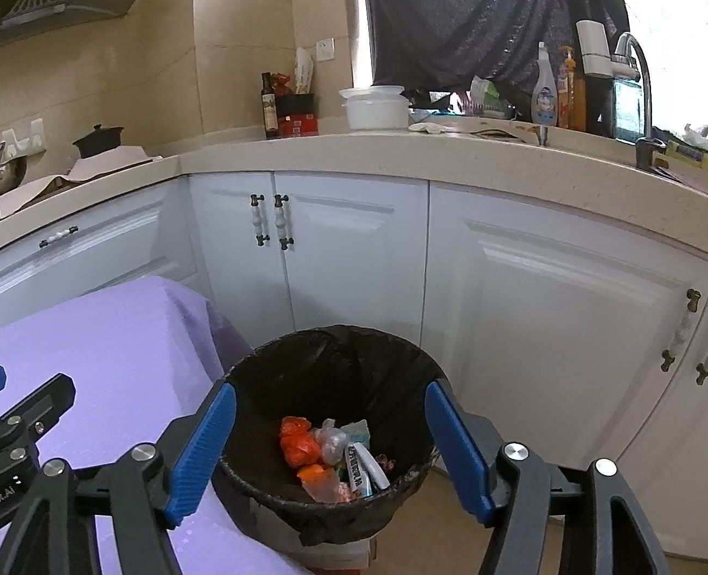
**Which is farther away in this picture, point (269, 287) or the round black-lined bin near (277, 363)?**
point (269, 287)

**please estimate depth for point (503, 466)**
7.0cm

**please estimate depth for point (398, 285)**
56.4cm

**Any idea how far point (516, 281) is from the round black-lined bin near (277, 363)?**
34.8cm

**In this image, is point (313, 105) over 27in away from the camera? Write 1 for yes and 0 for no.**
1

